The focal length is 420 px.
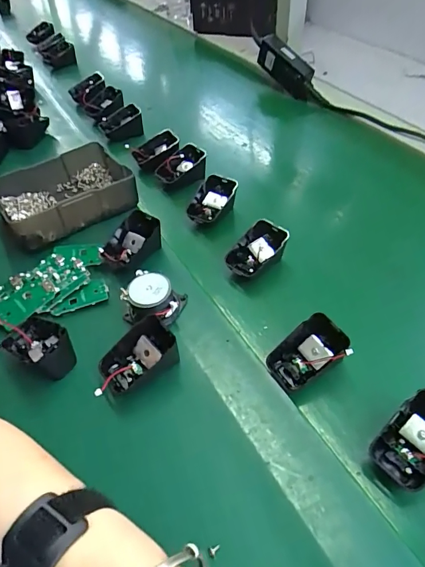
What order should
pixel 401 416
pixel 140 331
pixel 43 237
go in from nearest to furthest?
pixel 401 416 < pixel 140 331 < pixel 43 237

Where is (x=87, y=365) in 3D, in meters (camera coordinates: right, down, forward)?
(-0.118, 0.078, 0.395)

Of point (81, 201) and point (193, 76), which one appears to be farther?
point (193, 76)

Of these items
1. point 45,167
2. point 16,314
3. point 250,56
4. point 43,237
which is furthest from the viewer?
point 250,56

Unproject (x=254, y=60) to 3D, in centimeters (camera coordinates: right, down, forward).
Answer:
(9.6, -51.6, 96.8)

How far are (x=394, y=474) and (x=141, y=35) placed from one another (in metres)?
1.302

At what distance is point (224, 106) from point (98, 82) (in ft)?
1.755

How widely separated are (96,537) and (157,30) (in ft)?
4.075

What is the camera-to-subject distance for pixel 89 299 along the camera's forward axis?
0.444m

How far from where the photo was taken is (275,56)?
0.764m

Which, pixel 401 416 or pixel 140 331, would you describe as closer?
pixel 401 416

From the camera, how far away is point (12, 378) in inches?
15.83

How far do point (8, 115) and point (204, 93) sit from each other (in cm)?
72.3

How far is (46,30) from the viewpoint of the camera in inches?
38.52

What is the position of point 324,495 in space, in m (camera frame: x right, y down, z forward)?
(0.082, 0.156, 0.307)

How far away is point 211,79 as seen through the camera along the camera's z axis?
1.183 m

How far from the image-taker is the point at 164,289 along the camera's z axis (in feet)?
1.346

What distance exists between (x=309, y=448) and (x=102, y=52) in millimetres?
1388

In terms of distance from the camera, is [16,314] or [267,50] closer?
[16,314]

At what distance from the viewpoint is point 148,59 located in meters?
1.304

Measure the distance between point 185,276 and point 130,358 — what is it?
13.2 centimetres

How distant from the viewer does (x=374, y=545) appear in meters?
0.280

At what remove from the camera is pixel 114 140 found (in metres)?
0.692
